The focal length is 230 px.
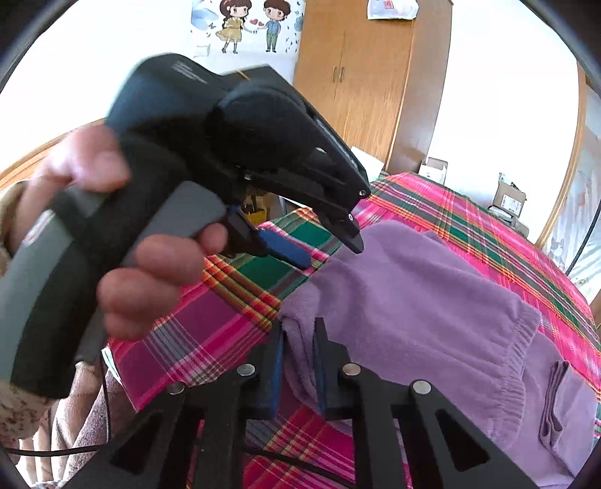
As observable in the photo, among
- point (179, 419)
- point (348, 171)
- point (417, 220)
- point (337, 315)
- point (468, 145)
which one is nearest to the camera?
point (179, 419)

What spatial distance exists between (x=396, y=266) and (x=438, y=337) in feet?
0.24

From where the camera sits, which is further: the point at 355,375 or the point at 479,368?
the point at 479,368

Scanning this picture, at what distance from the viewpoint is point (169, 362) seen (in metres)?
0.13

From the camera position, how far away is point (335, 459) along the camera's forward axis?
0.309ft

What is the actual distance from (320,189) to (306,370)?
10.0 centimetres

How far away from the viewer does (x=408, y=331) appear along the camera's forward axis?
0.14m

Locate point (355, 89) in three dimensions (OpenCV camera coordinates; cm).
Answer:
(30.5, -93.6, 94.7)

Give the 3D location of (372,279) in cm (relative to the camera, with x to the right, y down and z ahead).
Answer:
(5.7, 1.2, 17.1)

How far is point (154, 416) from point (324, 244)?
213 mm

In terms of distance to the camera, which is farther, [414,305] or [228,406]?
[414,305]

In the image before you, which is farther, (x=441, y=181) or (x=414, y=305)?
(x=441, y=181)

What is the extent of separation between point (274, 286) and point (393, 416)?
14.4 cm

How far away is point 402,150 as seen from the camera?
3.440ft

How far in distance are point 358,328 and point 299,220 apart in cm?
16.0

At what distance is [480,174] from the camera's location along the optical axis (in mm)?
1055

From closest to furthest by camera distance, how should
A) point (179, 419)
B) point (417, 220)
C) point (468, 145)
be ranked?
point (179, 419)
point (417, 220)
point (468, 145)

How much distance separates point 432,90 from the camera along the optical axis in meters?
0.90

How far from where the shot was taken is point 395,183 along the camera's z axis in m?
0.44

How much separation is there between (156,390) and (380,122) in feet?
4.15

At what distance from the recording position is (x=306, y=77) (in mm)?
1123

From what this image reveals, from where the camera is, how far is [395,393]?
0.212ft

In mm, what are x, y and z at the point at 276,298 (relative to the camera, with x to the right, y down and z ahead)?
(-18, 27, 183)
